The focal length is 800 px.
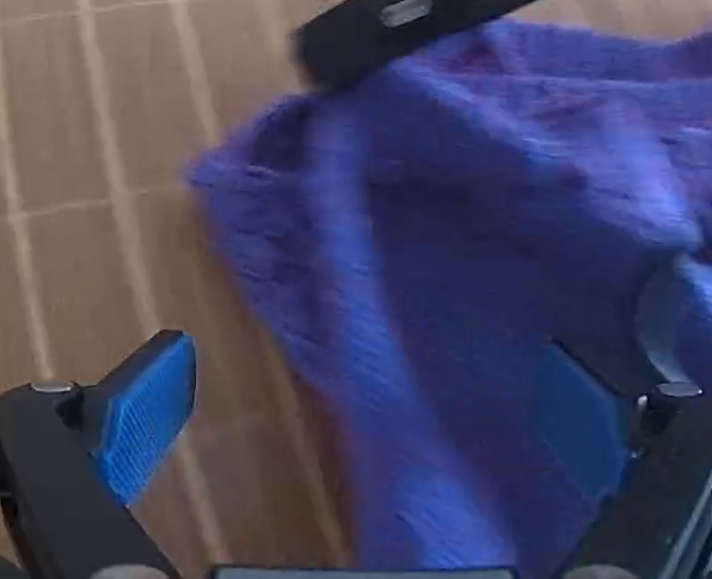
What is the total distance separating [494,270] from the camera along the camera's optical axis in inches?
8.62

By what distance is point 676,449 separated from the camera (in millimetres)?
88

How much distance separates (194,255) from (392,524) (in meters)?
0.089

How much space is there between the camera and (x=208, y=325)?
0.694ft

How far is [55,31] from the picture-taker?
0.730ft

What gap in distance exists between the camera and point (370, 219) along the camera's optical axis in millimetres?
217

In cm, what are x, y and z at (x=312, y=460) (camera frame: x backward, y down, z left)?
(-21.0, 4.6, 1.2)

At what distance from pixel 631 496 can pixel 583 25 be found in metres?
0.240

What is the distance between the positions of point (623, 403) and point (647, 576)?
0.139 feet

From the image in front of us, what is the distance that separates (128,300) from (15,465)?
0.408ft

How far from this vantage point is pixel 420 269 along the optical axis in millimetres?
217

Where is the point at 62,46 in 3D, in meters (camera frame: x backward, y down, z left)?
(-0.221, -0.072, 0.090)

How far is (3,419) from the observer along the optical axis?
9.5 centimetres

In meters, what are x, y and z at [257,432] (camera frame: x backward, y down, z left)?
(-0.208, 0.038, 0.026)

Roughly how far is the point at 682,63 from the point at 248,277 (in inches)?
7.29

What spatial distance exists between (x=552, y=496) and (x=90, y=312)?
132 mm

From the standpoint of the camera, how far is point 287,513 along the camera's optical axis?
20.4cm

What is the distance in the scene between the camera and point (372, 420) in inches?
7.81
